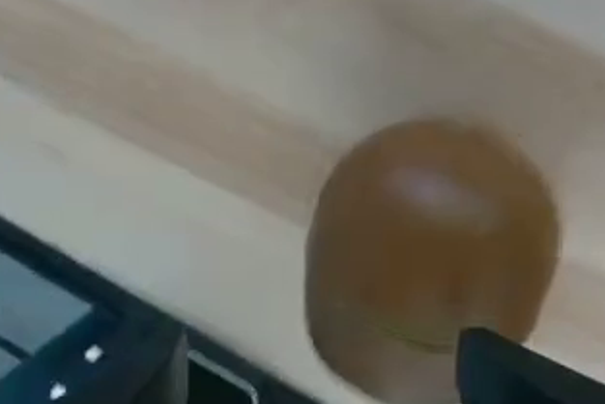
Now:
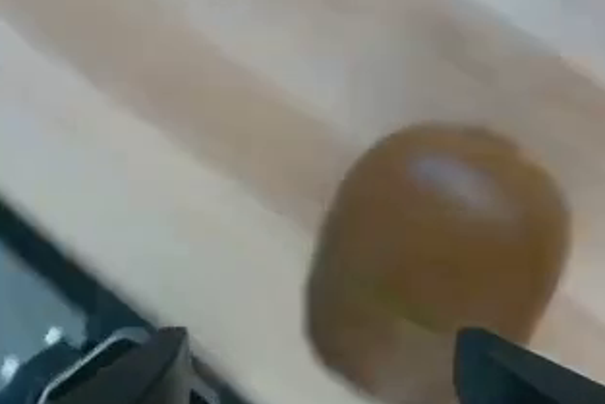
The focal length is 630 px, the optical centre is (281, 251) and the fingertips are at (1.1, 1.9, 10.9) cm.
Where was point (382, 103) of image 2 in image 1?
[360, 101]
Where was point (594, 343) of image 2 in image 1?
out of view
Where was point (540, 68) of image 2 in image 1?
[511, 42]
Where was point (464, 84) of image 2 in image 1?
[436, 69]
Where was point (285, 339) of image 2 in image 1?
[295, 330]
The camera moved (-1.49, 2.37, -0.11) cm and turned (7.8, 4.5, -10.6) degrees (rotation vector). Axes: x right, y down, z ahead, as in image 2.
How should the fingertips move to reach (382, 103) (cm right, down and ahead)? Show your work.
In image 1: (360, 101)
Lens distortion: small
Corrected for the turn = (360, 101) rotated by (-7.8, -4.5, 10.6) degrees = (327, 202)
Shift in y = 202 − 103 = 99 px
Pixels from centre = 202 − 251 = -49 px
Depth = (focal length × move down − pixels from centre × move ahead) ÷ shift = (630 × 2.37 − (-49) × (-0.11)) ÷ 99 = (1493.1 − 5.39) ÷ 99 = 1487.71 ÷ 99 = 15.0 cm
Right of the camera = (x − centre x) × depth ÷ focal length = (382 − 281) × 15.0 ÷ 630 = 2.4 cm
Down from the camera = (y − centre y) × depth ÷ focal length = (103 − 251) × 15.0 ÷ 630 = -3.5 cm
From the fingertips = (right, down, depth) − fingertips = (2.4, -3.5, 15.0) − (1.1, 1.9, 10.9) = (1.3, -5.4, 4.1) cm
Between the fingers? no
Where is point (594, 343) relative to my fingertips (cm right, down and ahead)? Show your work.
In image 1: out of view, so can't triangulate
Estimated depth ≈ 15.4 cm
Right of the camera = (x − centre x) × depth ÷ focal length = (594 − 281) × 15.4 ÷ 630 = 7.7 cm
Down from the camera = (y − centre y) × depth ÷ focal length = (343 − 251) × 15.4 ÷ 630 = 2.2 cm
From the fingertips = (right, down, depth) − fingertips = (7.7, 2.2, 15.4) − (1.1, 1.9, 10.9) = (6.6, 0.3, 4.5) cm
Between the fingers? no
